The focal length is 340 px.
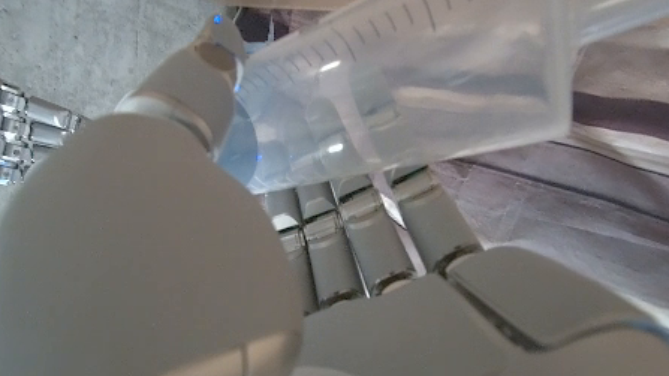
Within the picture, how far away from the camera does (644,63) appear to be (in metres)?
0.424

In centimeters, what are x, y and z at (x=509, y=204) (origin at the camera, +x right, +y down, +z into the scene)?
(23.9, 2.3, 47.3)

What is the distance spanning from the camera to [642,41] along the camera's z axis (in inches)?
16.90

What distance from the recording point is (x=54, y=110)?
12.22 inches

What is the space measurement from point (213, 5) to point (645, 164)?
3.024 ft

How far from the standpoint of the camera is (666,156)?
0.415 meters

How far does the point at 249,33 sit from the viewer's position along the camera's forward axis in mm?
855

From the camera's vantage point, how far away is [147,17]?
803 millimetres

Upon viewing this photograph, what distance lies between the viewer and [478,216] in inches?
19.31

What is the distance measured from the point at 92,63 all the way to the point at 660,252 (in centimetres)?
102.2

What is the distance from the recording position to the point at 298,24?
2.510 feet

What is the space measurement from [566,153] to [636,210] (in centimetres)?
9.6

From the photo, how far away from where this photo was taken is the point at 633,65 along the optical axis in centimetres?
43.0

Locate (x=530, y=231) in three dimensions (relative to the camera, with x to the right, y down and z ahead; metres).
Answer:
(0.259, 0.055, 0.456)

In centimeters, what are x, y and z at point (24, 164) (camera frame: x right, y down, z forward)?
(-29.0, -2.0, 30.1)
